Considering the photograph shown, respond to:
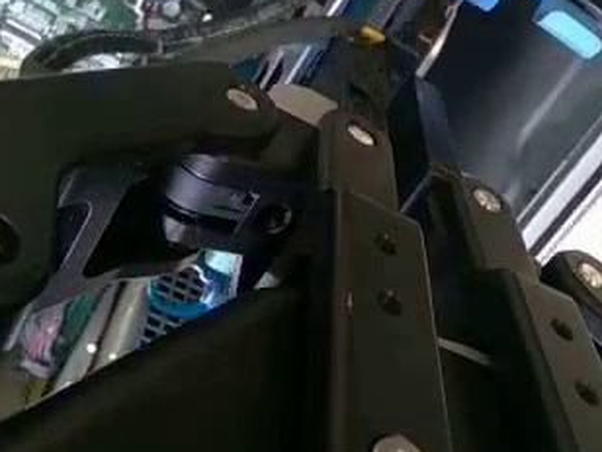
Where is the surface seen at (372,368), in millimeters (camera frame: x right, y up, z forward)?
(7, -13, 75)

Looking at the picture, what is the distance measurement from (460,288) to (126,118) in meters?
0.050

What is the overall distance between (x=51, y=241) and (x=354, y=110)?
68mm

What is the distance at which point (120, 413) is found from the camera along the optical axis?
0.068 meters

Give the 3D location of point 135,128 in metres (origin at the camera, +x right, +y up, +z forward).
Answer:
(-0.020, 0.012, 0.093)

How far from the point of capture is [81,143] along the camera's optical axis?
3.40 inches

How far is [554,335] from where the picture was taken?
0.091m

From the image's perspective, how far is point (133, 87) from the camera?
10.0 cm

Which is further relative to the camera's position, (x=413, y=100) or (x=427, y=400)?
(x=413, y=100)

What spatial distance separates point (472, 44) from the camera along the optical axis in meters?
0.271

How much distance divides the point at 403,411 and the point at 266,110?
0.179 feet

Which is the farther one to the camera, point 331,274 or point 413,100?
point 413,100

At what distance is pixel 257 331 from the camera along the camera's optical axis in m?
0.083

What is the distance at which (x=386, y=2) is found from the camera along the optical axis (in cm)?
17.0

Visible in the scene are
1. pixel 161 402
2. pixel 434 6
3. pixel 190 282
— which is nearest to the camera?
pixel 161 402

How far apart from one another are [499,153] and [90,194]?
0.534 ft

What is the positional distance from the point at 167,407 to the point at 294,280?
1.07 inches

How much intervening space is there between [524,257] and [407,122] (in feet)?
0.134

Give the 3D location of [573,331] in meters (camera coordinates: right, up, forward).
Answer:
(0.033, -0.013, 0.094)

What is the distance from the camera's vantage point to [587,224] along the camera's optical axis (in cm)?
38.9

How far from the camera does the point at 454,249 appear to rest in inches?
4.45

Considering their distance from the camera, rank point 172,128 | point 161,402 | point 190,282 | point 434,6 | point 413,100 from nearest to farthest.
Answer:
point 161,402 < point 172,128 < point 413,100 < point 434,6 < point 190,282

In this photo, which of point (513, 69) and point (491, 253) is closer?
point (491, 253)
